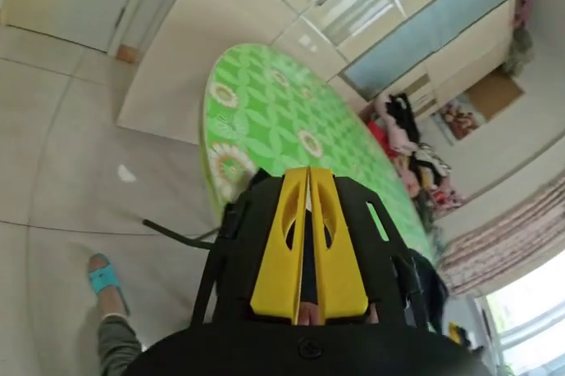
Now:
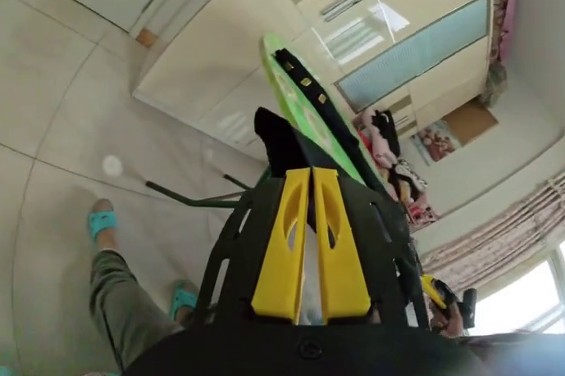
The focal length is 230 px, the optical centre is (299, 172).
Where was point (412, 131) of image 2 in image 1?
[432, 109]
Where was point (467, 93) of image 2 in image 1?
[490, 63]
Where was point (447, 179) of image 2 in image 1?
[471, 160]
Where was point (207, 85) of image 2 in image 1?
[192, 100]
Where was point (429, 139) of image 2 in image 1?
[450, 116]
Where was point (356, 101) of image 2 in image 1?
[366, 88]
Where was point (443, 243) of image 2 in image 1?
[468, 231]
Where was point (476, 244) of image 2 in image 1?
[504, 231]
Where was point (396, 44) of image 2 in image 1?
[407, 20]
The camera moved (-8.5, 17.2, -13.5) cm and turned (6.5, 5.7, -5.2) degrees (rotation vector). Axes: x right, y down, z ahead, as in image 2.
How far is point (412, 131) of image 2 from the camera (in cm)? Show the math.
Match in image 1: (432, 109)
Lens distortion: too large to triangulate
Depth by eye ≈ 230.2 cm
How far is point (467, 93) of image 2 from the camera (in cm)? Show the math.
Match in image 1: (490, 63)
Lens distortion: too large to triangulate
Depth by eye ≈ 199.1 cm
